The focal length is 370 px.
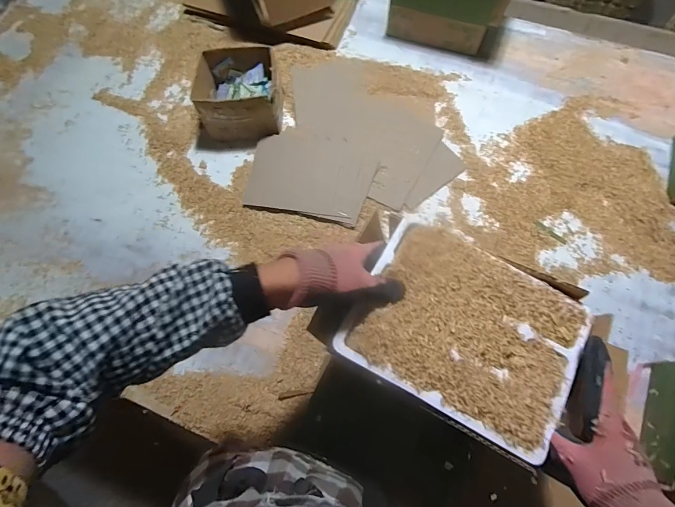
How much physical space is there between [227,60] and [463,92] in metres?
0.575

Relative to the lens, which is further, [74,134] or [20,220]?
[74,134]

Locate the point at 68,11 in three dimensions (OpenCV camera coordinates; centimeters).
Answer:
(-81.9, -73.6, 112.1)

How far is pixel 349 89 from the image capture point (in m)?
0.921

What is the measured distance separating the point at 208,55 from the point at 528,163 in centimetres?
76.8

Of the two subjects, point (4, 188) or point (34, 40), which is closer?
point (4, 188)

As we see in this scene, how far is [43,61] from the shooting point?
1.039 meters

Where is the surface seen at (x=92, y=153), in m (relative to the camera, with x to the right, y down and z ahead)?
(-0.593, -0.243, 0.891)

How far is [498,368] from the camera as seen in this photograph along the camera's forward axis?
1.290 feet

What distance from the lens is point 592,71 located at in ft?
3.133

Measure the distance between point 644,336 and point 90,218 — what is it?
1.155 m

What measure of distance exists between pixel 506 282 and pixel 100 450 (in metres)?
0.673

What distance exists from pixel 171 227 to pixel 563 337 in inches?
29.69

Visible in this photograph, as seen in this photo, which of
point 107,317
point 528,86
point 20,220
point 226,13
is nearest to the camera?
point 107,317

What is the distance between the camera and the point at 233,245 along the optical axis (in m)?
0.781

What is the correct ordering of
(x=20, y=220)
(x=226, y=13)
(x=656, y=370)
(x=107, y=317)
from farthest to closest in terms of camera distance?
(x=226, y=13), (x=20, y=220), (x=656, y=370), (x=107, y=317)

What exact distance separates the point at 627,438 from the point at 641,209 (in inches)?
25.33

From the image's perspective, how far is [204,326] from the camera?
30.4 centimetres

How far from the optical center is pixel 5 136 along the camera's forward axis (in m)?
0.923

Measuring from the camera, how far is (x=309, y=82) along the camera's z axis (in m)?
0.931

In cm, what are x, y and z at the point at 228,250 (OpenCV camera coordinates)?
(-23.0, -0.6, 77.8)

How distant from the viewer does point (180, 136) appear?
2.945 ft

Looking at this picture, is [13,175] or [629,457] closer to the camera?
[629,457]
